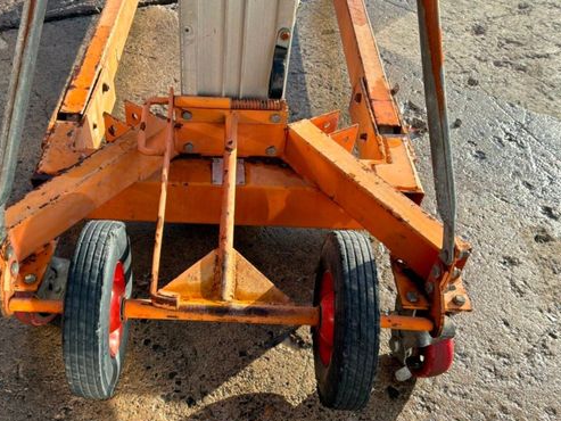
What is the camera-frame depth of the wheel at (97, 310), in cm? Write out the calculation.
Opposite edges: (106, 220), (88, 399)
Real size across the line of sight: about 27.5 cm
Size in pixels = sqrt((106 - 88)^2 + (399 - 220)^2) = 180 px
Focal length: about 550 px
Distance from the camera = focal length * real size / size in pixels = 550 * 27.5 / 180 = 84.0 cm
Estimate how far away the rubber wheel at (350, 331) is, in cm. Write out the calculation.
Opposite edges: (345, 230), (345, 410)
Real size across the line of sight: about 27.5 cm
Size in pixels = 410 - 230 = 180 px
Distance from the camera = focal length * real size / size in pixels = 550 * 27.5 / 180 = 84.0 cm
